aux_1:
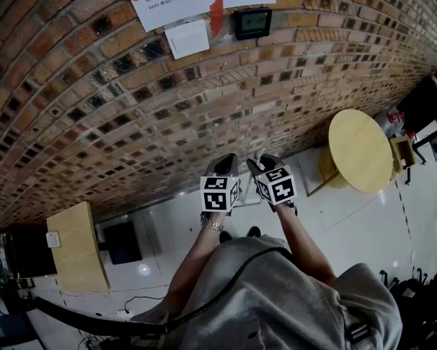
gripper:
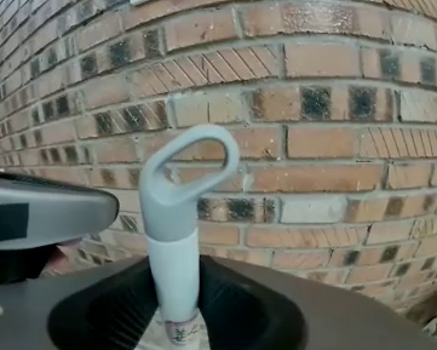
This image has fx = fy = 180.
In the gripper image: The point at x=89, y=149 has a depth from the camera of 13.3 in.
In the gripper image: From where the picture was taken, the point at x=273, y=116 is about 10.6 in away.
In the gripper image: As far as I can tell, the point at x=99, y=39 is 9.7 in from the camera.
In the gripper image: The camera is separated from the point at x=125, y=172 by 13.6 in.
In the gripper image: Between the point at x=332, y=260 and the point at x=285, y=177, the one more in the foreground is the point at x=285, y=177.
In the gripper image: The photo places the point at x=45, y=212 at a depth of 2.6 in.
